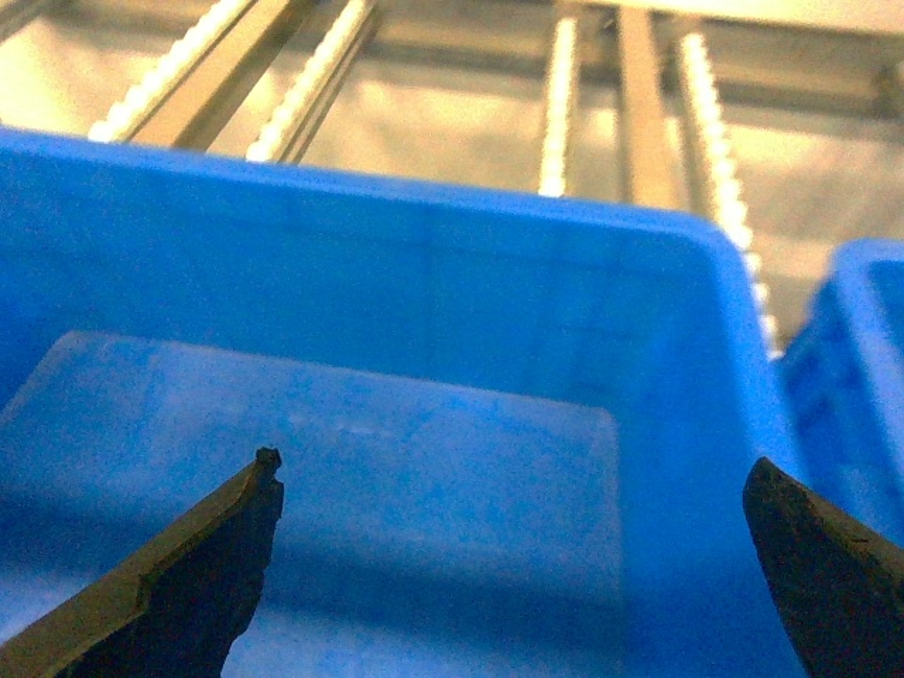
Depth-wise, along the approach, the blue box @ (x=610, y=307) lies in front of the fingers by 19.3 cm.
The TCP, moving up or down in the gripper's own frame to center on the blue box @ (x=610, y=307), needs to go 5.7 cm down.
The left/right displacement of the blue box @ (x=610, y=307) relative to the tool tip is 6.6 cm to the right.
